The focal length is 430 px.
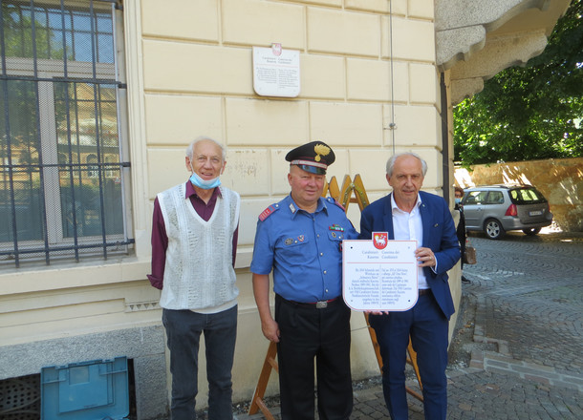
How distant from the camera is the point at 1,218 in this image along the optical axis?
3.06 meters

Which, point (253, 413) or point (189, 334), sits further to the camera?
point (253, 413)

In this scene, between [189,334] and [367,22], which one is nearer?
[189,334]

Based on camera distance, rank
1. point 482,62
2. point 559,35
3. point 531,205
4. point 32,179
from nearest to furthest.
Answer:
point 32,179 < point 482,62 < point 559,35 < point 531,205

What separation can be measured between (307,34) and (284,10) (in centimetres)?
27

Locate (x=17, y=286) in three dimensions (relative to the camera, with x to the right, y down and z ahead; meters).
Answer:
(-1.83, 0.51, 2.87)

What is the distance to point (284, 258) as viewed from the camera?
8.32 feet

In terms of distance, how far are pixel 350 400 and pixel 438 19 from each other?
11.8 feet

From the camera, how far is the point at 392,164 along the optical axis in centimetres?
270

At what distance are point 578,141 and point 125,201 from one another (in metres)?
15.5

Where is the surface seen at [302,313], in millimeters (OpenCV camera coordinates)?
(64, 604, 2504)

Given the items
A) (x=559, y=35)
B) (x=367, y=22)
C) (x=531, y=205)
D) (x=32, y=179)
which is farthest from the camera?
(x=531, y=205)

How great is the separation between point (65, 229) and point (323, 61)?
249 centimetres

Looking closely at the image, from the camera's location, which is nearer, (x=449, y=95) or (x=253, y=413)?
(x=253, y=413)

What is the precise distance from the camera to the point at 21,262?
3072 mm

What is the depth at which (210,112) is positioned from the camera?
3.37 m

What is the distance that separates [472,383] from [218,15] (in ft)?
12.3

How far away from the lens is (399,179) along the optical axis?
2.65 metres

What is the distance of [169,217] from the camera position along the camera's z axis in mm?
2525

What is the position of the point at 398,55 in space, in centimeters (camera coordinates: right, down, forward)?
(99, -143, 399)

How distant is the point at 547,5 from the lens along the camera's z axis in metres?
4.44

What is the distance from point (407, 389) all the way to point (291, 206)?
1950mm

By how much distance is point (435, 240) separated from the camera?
2719 millimetres
